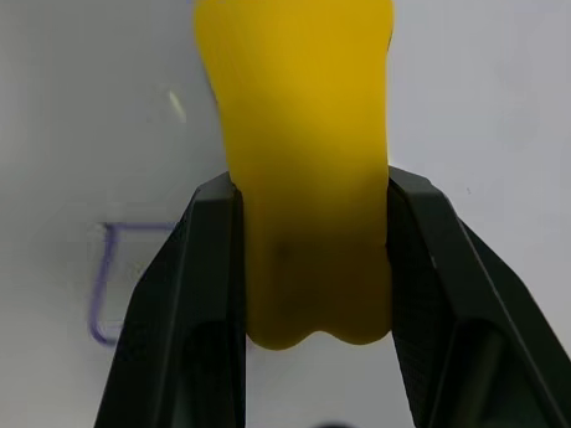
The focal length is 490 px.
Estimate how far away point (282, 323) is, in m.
0.08
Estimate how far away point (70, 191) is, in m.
0.11
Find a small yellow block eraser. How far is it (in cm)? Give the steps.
Position in the image: (292, 49)
Opposite edges: (228, 160), (385, 151)
Size in pixels = √((385 - 228)² + (160 - 151)²) = 157 px
Actual size ≈ 2.6 cm
Distance = focal length · actual size / size in pixels = 490 · 2.6 / 157 = 8.1 cm
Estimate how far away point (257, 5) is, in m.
0.08
